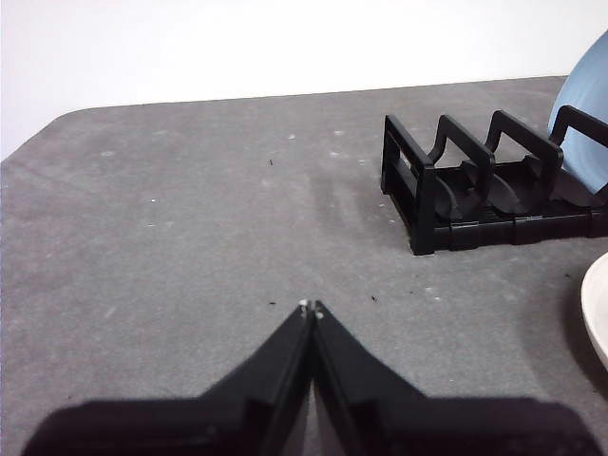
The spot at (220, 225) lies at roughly 0.397 meters from the camera.
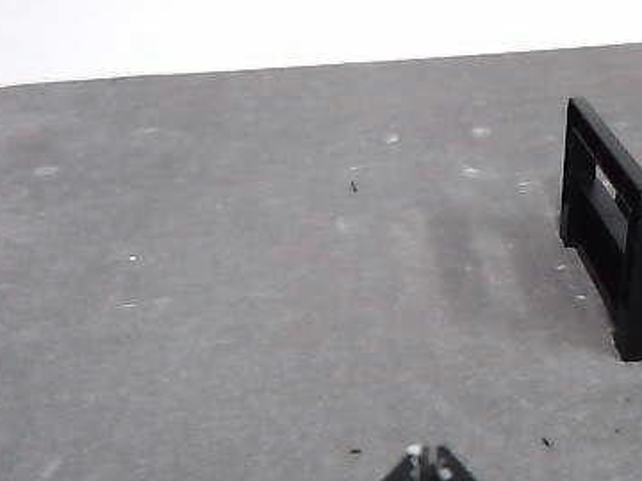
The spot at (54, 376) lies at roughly 0.369 meters from the camera.
